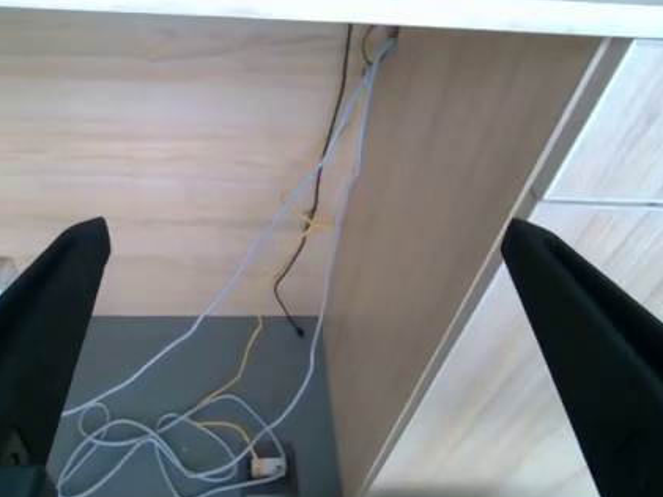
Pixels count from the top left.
the spot at (367,95)–the spot at (257,62) distance (millimeters) = 185
the spot at (506,99) compared to the spot at (186,233), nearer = spot at (506,99)
the spot at (293,428) camera range (millimeters) = 1087
estimated 3D distance, the spot at (506,99) to the spot at (186,233) (millimeters) = 725
range the spot at (566,175) to the spot at (293,428) (millimeters) = 835
greater camera distance (the spot at (367,95), the spot at (566,175)) = spot at (367,95)
